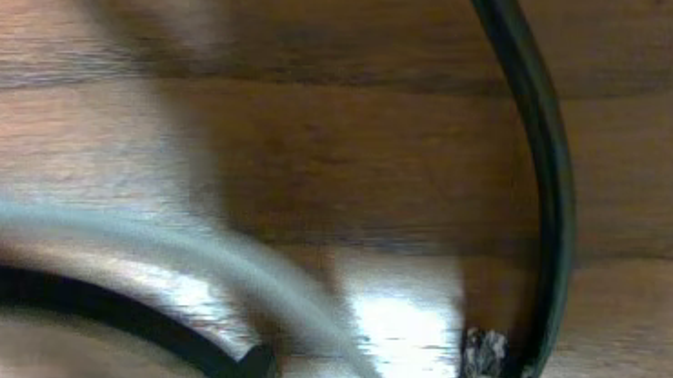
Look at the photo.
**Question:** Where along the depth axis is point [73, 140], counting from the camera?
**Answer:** 0.088 m.

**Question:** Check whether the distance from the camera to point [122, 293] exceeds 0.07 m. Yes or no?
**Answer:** Yes.

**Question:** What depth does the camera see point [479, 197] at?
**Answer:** 0.087 m.

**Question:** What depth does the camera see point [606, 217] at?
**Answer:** 0.087 m.

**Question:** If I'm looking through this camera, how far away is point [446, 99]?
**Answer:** 0.082 m.

